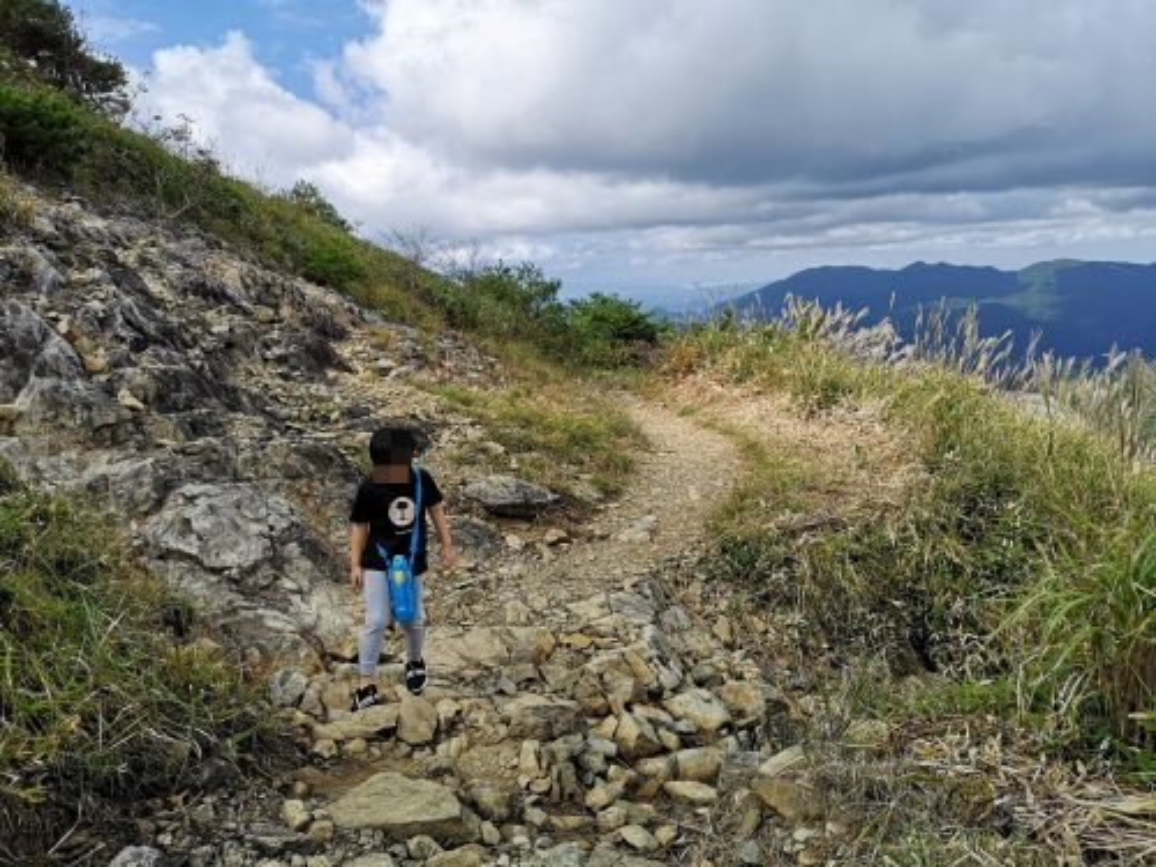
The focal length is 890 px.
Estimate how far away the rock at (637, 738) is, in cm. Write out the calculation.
Endpoints: (629, 712), (629, 759)
True span ≈ 26.8 cm
Apparent span = 759 - 712 = 47 px
Depth = focal length · true span / apparent span = 890 · 26.8 / 47 = 507.5 cm
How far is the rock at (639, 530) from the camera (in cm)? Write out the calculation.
Endpoints: (618, 539), (657, 519)
True span ≈ 40.5 cm
Apparent span = √((657 - 618)² + (539 - 519)²) = 44 px
Depth = focal length · true span / apparent span = 890 · 40.5 / 44 = 819.2 cm
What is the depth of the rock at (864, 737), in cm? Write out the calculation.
Endpoints: (843, 734), (890, 734)
True span ≈ 21.4 cm
Apparent span = 890 - 843 = 47 px
Depth = focal length · true span / apparent span = 890 · 21.4 / 47 = 405.2 cm
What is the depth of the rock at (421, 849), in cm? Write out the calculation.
Endpoints: (406, 848), (442, 848)
True span ≈ 15.8 cm
Apparent span = 442 - 406 = 36 px
Depth = focal length · true span / apparent span = 890 · 15.8 / 36 = 390.6 cm
